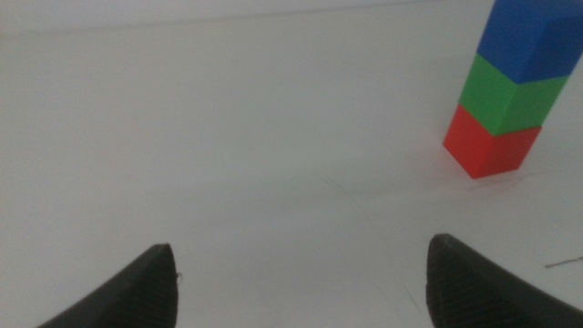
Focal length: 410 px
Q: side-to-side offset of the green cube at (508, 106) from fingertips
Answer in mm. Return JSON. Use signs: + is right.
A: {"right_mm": 158}
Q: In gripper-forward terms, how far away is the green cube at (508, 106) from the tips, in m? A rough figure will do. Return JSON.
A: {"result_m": 0.20}
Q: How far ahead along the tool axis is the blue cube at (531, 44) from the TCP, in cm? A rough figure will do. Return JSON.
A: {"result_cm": 18}
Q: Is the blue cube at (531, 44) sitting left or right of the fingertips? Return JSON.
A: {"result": "right"}
